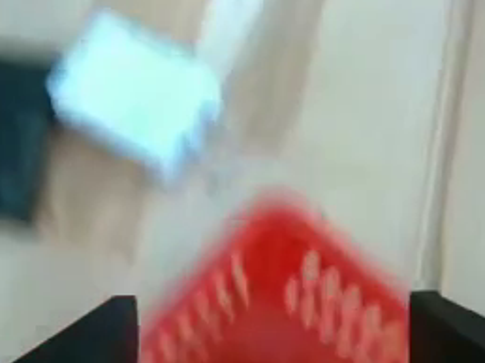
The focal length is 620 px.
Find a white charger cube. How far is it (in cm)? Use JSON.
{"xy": [132, 87], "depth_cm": 20.7}
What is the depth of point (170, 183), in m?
0.219
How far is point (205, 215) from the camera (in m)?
0.217
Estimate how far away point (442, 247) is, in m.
0.215
